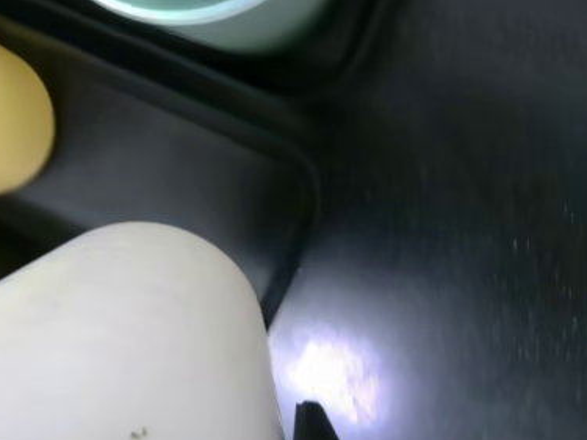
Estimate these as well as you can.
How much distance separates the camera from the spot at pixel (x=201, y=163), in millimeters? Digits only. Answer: 210
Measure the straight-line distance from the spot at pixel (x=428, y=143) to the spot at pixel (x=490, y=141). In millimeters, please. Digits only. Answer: 23
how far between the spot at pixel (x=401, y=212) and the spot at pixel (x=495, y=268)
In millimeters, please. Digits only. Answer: 42
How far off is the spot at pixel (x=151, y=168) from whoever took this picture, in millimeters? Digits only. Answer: 212
